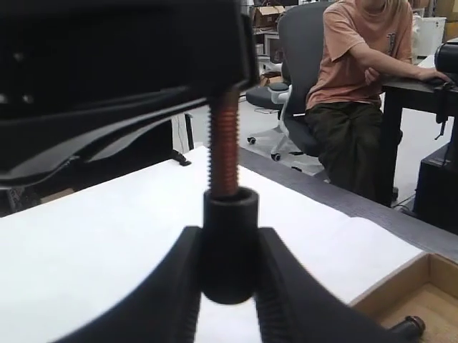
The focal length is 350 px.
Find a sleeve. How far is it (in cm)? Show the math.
Pixel: (342, 37)
Opposite edges: (325, 38), (352, 23)
Span in pixels = sqrt((352 - 325)^2 + (38 - 23)^2) = 31 px
True span: about 13.1 cm
Depth = focal length * true span / span in pixels = 350 * 13.1 / 31 = 147.9 cm
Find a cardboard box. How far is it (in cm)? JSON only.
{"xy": [446, 10], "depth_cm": 432.0}
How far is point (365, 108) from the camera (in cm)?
152.6
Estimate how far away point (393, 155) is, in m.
1.348
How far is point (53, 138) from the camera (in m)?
0.093
